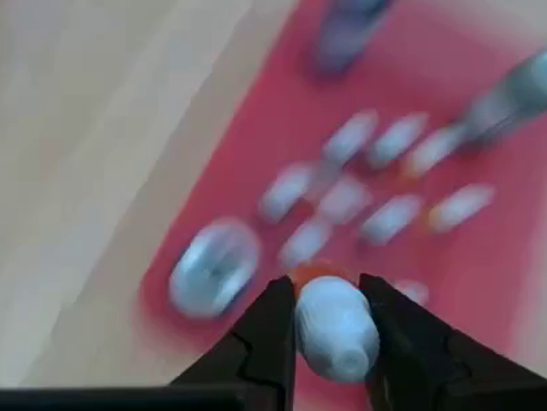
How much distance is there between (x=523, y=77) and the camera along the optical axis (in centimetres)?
26.6

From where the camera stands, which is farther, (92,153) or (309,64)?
(309,64)

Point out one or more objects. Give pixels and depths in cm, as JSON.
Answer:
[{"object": "tiny white bottle", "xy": [334, 329], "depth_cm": 7.8}]

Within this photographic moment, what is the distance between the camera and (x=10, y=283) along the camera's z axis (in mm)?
233

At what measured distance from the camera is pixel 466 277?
0.936 ft

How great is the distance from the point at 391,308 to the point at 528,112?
25.4 centimetres

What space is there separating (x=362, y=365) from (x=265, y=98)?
0.234 meters

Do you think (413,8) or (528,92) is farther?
(413,8)

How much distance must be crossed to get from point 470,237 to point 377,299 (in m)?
0.233

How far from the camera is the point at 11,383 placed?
0.731ft

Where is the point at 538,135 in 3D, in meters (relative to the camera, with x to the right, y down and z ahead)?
(0.200, -0.053, 0.326)

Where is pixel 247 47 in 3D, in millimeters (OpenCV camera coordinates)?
(-17, -105, 294)

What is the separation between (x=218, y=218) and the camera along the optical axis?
0.862 ft

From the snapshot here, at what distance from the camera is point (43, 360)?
0.228 m

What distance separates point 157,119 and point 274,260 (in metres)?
0.112

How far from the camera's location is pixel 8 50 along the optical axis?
26.2 centimetres

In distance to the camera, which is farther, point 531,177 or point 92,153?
point 531,177

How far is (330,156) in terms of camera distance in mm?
286
